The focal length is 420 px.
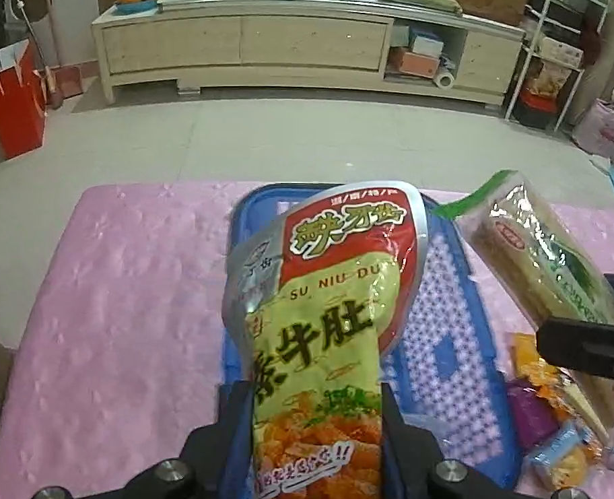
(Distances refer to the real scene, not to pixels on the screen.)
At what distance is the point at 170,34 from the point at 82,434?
1.439m

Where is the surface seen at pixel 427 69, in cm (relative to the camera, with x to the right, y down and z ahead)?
(47.9, -73.7, 150.7)

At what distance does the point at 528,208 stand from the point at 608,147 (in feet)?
6.289

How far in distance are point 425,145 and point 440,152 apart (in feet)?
0.199

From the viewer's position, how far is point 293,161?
4.261ft

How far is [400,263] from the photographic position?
0.119 m

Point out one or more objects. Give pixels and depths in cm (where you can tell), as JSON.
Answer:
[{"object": "pink cloth", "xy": [127, 318], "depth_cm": 37.7}, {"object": "blue basket", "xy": [444, 363]}]

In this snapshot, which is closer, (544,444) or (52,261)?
(544,444)

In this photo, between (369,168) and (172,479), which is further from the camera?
(369,168)

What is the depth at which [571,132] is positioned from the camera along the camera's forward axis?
5.272 ft

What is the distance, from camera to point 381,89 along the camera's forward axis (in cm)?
156.7

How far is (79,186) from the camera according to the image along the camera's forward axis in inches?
47.42

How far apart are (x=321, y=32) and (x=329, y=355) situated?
4.984ft

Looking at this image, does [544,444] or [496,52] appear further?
[496,52]

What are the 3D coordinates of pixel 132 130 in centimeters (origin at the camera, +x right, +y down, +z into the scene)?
(-64.7, -45.6, 140.5)

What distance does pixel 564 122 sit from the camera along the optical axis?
1612 mm

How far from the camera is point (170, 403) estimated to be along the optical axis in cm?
33.0

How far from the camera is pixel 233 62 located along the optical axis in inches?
56.44
